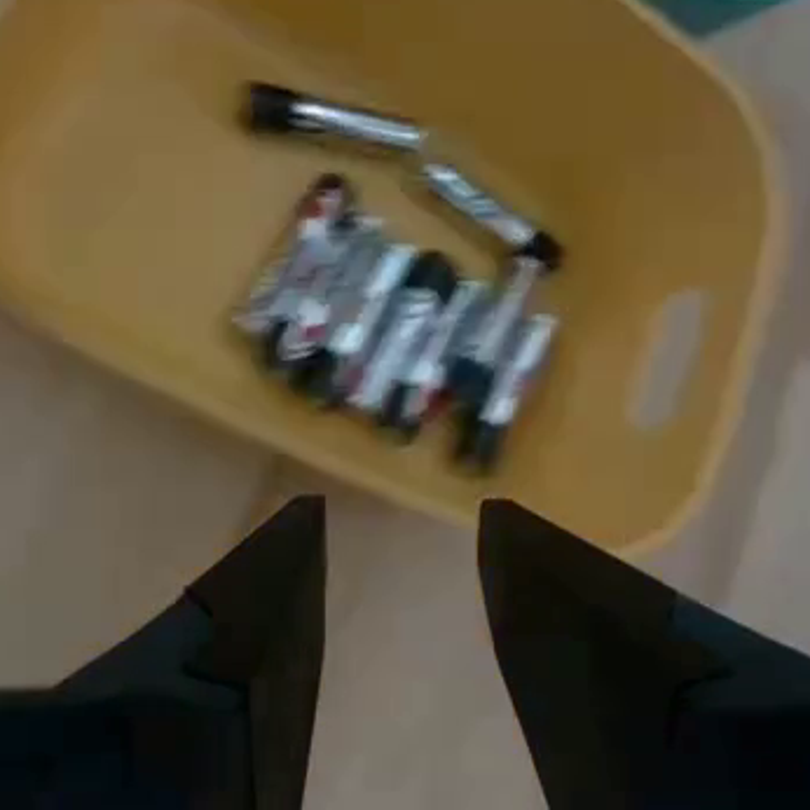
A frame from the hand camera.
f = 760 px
Prompt: Where do I need to move, side to side and up and down, to be pointing at the silvery battery at x=312, y=251 (millimetres)? Use a full sentence.
Response: Move 15 mm left and 27 mm up to align with the silvery battery at x=312, y=251.

Prompt: For alignment with the yellow tray at x=99, y=197, how should the TCP move sideways and vertically in the tool frame (millimetres)? Tell me briefly.
Response: Adjust 61 mm left and 40 mm up.

Prompt: How far apart are the fingertips and the small dark cylindrical battery at x=483, y=427 (millimetres)? Tell me briefly.
Response: Something like 78 mm.

Prompt: What distance separates the yellow tray at x=99, y=197 from the camera (millimetres)? Tell me briefly.
Response: The camera is 166 mm from the yellow tray at x=99, y=197.

